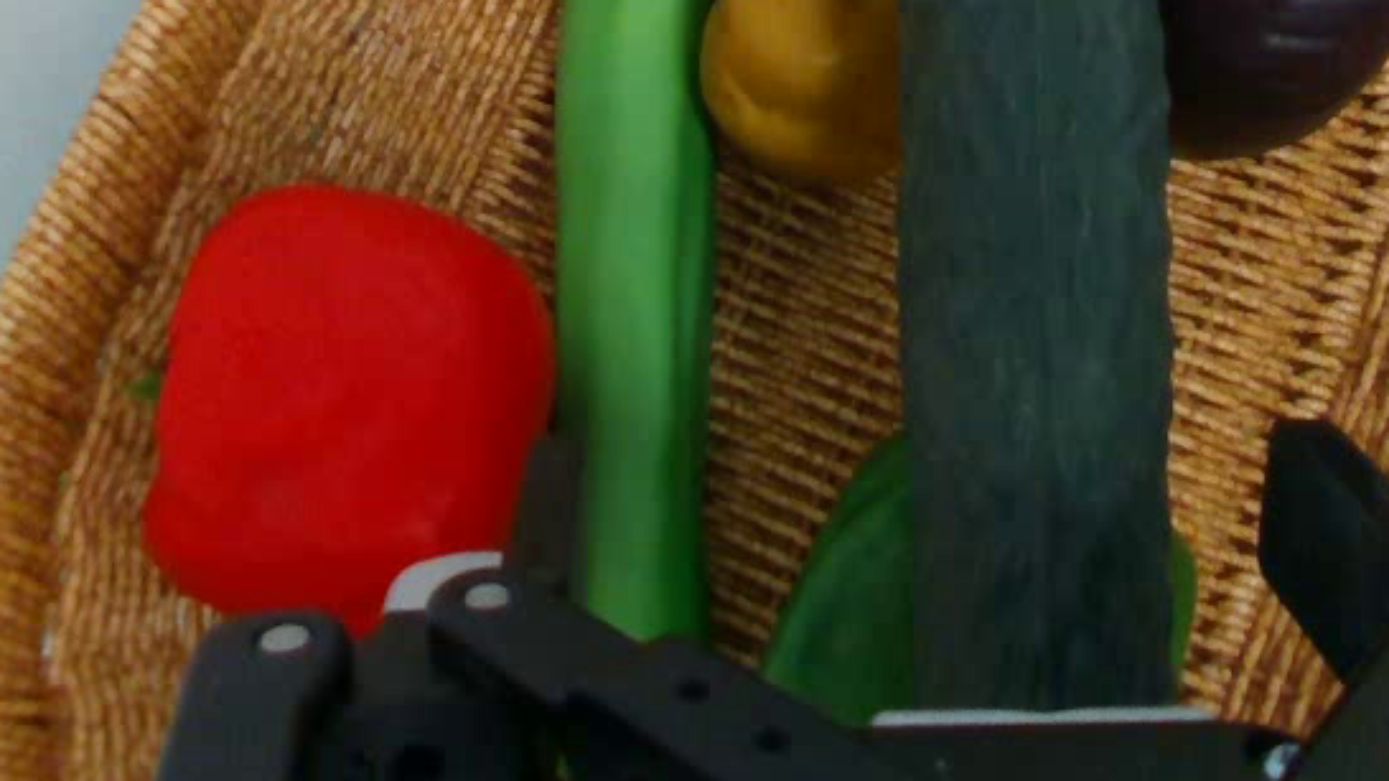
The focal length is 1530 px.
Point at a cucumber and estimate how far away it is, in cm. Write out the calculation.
Position in the image: (1034, 87)
Opposite edges: (902, 200), (1164, 194)
Size in the image = sqrt((1164 - 902)**2 + (200 - 194)**2) = 262 px
True size ~ 3.6 cm
Distance from the camera = focal length * true size / size in the image = 1530 * 3.6 / 262 = 21.0 cm
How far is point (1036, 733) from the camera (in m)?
0.118
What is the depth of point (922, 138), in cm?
22.5
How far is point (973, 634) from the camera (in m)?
0.201
